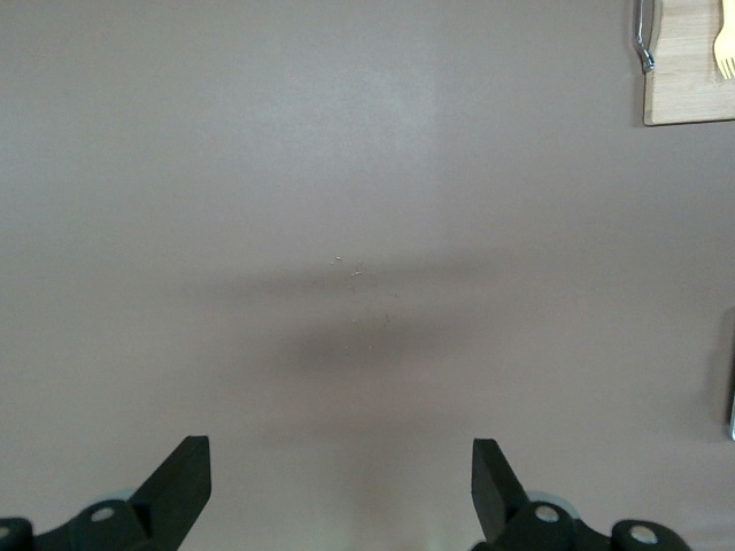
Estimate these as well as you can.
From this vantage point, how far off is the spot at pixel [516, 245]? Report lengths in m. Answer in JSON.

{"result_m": 0.555}

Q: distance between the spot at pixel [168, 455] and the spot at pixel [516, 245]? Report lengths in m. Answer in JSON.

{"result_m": 0.540}

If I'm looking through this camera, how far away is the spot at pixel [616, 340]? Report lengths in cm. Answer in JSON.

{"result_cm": 58.9}

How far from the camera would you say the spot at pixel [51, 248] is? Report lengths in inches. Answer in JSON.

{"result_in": 21.0}

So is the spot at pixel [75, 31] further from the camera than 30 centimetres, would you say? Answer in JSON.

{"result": true}

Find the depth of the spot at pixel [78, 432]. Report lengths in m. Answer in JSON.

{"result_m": 0.589}

